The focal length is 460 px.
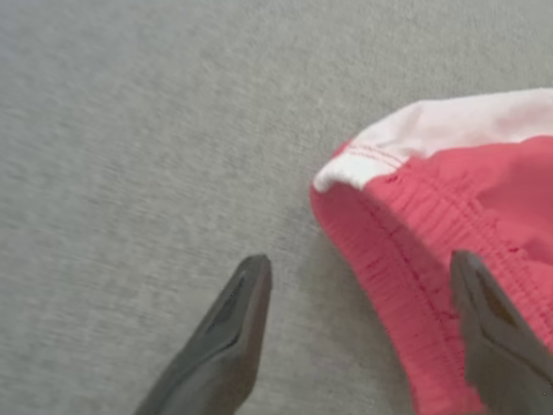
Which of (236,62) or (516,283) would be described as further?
(236,62)

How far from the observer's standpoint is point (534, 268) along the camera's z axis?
0.395 feet

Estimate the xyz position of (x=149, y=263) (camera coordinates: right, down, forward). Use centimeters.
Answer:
(-3.8, 1.7, 15.0)

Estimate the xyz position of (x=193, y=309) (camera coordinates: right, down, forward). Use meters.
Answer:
(-0.025, 0.031, 0.146)

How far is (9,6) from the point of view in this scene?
0.18 meters

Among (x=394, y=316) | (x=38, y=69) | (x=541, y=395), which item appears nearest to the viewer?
(x=541, y=395)

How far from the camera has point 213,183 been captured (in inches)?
6.51

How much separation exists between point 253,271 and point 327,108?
0.360 ft

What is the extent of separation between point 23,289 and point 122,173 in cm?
4.5

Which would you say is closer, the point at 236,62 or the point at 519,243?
the point at 519,243

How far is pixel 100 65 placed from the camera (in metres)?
0.18

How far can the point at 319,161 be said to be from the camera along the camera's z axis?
177 mm

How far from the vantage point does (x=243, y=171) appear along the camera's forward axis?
0.556ft

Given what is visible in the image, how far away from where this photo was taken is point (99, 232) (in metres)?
0.15

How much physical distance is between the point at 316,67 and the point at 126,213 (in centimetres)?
9.9

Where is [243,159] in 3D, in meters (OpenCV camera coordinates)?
(-0.011, -0.017, 0.172)

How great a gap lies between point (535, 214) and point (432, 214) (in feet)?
0.16

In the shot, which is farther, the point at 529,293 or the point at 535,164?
the point at 535,164

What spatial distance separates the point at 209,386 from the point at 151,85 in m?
0.13

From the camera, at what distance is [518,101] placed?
0.17 meters

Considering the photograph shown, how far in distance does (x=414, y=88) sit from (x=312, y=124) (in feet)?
0.19

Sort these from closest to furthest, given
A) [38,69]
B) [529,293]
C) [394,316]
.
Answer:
[529,293] < [394,316] < [38,69]

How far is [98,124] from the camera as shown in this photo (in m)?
0.17
